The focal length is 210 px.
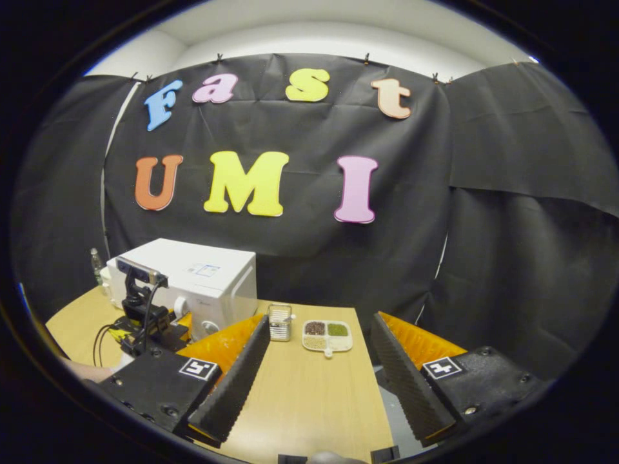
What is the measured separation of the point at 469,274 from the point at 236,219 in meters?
1.023

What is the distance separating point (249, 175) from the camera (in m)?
0.823

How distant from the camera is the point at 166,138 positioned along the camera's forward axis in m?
0.733

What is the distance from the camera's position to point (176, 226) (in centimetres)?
83.3

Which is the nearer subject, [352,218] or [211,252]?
[211,252]

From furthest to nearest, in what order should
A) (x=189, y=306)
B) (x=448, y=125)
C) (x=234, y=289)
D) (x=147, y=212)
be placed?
(x=147, y=212) → (x=448, y=125) → (x=234, y=289) → (x=189, y=306)

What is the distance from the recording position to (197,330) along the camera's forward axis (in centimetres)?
39.6

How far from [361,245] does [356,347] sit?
1.539 ft

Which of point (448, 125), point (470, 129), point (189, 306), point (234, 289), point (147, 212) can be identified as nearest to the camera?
point (189, 306)

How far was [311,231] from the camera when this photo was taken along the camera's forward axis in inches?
32.89

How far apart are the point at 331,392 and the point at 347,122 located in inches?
41.61

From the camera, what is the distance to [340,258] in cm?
85.2

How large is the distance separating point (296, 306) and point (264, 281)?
0.213m

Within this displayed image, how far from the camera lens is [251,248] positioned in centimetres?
85.7

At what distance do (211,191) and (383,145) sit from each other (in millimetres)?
774

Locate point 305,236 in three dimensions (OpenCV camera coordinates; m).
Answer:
(-0.017, 0.022, 0.839)

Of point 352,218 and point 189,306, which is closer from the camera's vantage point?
point 189,306

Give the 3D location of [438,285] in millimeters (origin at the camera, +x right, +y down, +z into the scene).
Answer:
(618, 291, 819)

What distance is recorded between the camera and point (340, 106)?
74.4 cm

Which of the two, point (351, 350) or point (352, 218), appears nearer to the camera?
point (351, 350)

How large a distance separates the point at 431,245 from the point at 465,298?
320mm

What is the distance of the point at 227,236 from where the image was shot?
855 millimetres

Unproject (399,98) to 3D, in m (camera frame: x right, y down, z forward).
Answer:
(0.418, -0.725, 0.704)
